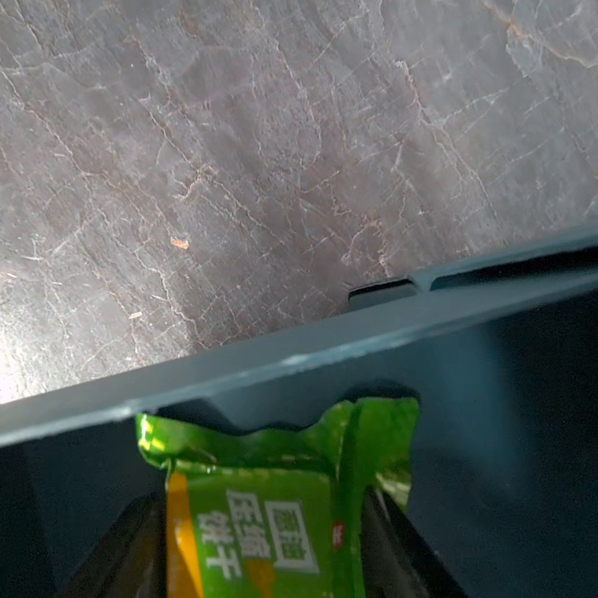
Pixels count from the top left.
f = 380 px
Q1. What left-right shift would put the TCP in line with the green cookie at [247, 548]?
A1. 0.2 centimeters to the left

Q2. How far away does the green cookie at [247, 548] sit from the point where this was shot?
A2. about 9.1 centimeters

